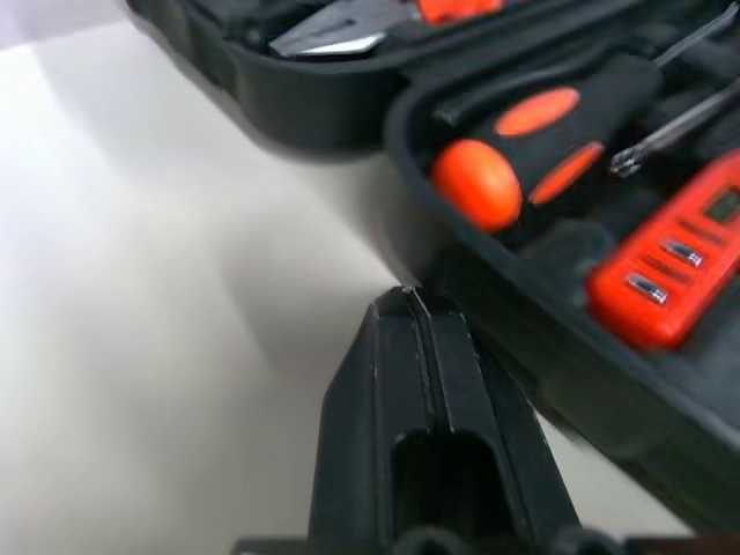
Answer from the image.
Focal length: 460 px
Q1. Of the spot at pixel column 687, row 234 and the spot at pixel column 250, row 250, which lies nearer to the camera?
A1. The spot at pixel column 687, row 234

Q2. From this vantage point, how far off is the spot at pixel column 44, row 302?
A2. 10.3 centimeters

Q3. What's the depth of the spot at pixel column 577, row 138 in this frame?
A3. 11.1 centimeters

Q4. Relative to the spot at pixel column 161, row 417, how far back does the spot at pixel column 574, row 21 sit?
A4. 3.9 centimeters

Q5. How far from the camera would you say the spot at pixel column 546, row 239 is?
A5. 9.5 centimeters

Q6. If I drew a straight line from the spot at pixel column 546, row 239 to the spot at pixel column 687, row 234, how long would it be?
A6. 2.7 centimeters

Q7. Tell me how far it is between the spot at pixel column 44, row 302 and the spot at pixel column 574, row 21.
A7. 15.6 centimeters

